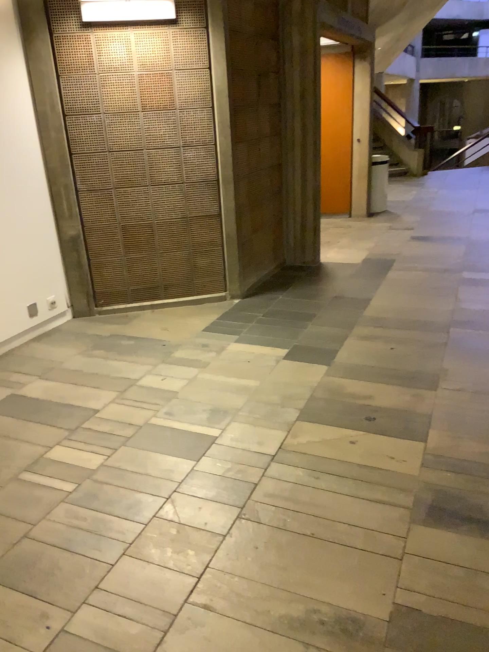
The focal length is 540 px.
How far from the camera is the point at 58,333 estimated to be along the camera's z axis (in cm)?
388

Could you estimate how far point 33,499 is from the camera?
219cm

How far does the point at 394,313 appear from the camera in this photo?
393cm

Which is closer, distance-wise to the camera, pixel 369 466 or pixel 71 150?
pixel 369 466

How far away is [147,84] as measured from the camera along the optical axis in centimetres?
375

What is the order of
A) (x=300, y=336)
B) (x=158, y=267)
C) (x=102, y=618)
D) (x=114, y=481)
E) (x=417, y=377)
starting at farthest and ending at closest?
(x=158, y=267) > (x=300, y=336) > (x=417, y=377) > (x=114, y=481) > (x=102, y=618)

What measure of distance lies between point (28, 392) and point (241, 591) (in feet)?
6.12

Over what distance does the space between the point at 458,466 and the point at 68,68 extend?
336cm

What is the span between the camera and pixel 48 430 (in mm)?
2672

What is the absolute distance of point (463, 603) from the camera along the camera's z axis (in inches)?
64.1

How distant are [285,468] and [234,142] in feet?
9.51

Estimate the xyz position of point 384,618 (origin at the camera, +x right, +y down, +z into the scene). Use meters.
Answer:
(0.42, 0.88, 1.60)

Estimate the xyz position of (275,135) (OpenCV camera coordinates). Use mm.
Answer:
(272, -1578, 4652)

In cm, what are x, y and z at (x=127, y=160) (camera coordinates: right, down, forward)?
(-83, -114, 390)

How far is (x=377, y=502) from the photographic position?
6.79 feet

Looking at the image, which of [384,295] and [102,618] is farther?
[384,295]

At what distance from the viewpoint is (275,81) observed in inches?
178

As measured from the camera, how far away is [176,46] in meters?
3.71

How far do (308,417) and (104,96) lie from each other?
261 centimetres

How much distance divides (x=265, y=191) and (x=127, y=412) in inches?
103

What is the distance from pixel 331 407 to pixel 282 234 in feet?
8.33

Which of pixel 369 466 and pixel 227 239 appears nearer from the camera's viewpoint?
pixel 369 466

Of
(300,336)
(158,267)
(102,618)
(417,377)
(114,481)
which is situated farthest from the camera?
(158,267)
